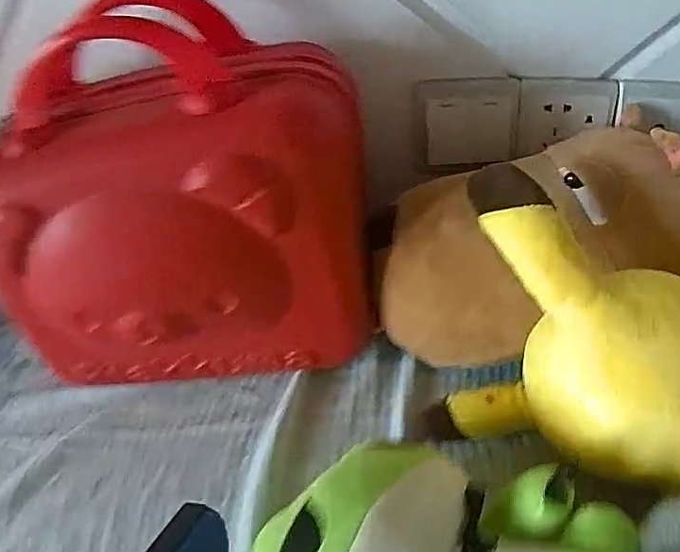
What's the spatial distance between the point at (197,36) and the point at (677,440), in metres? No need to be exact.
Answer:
0.39
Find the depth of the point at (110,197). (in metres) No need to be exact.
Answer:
0.33
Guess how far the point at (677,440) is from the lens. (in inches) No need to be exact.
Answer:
10
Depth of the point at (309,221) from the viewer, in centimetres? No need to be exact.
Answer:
35
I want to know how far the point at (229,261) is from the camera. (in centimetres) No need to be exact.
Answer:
35
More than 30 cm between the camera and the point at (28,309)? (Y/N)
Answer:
Y.
